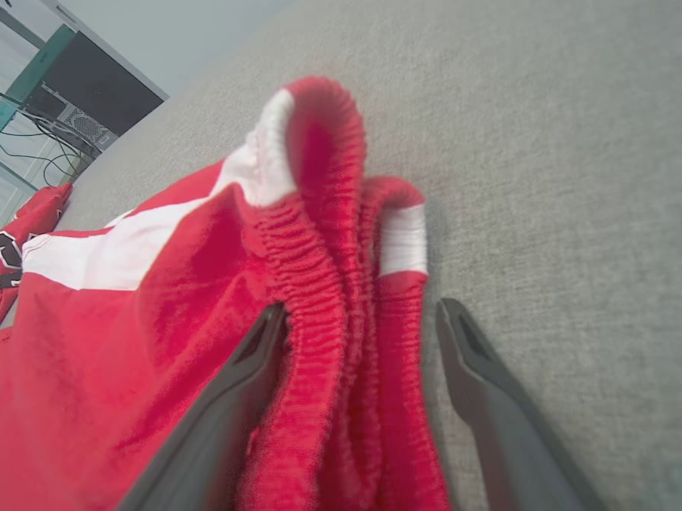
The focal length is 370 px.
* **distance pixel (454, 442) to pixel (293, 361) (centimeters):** 3.9
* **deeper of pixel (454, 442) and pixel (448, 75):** pixel (448, 75)
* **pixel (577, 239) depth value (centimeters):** 7.8
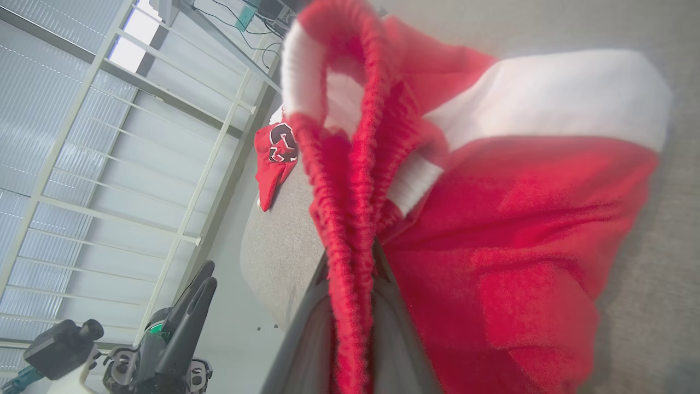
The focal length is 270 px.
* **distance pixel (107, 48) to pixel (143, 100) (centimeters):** 28.3
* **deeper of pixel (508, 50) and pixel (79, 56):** pixel (79, 56)
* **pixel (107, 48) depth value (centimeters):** 131.6
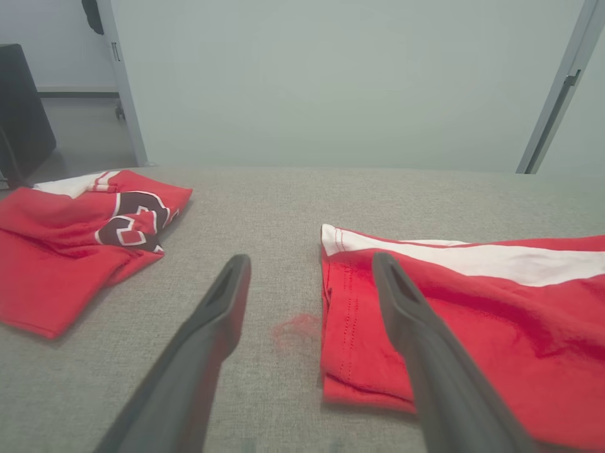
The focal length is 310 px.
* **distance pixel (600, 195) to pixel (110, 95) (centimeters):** 273.9
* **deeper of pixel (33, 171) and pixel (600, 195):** pixel (33, 171)
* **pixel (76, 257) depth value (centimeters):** 25.9
